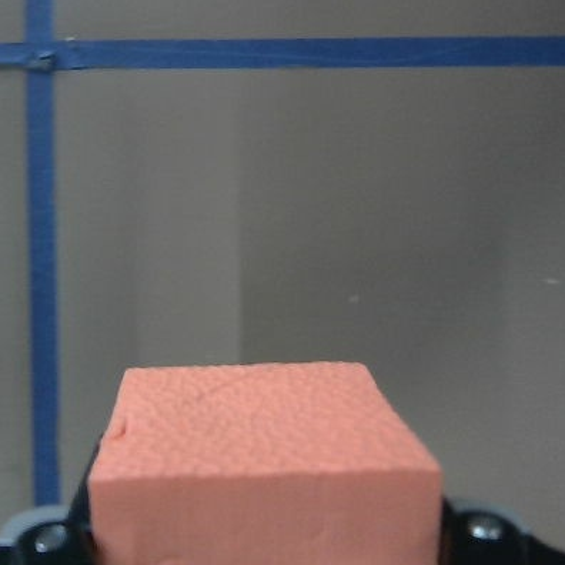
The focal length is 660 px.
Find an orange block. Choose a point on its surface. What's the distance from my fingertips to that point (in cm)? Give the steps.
Where the fingertips would meet: at (246, 464), depth: about 16.0 cm
Orange block: at (256, 465), depth: about 11.3 cm
Ahead = object depth - fingertip depth = 11.3 - 16.0 = -4.7 cm
Right of the fingertips: about -0.2 cm
Down from the fingertips: about -1.7 cm
Total distance = sqrt(ahead^2 + right^2 + down^2) = sqrt((-4.7)^2 + (-0.2)^2 + (-1.7)^2) = 5.0 cm
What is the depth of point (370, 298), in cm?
22.9
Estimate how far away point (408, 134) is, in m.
0.23
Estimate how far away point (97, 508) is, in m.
0.11
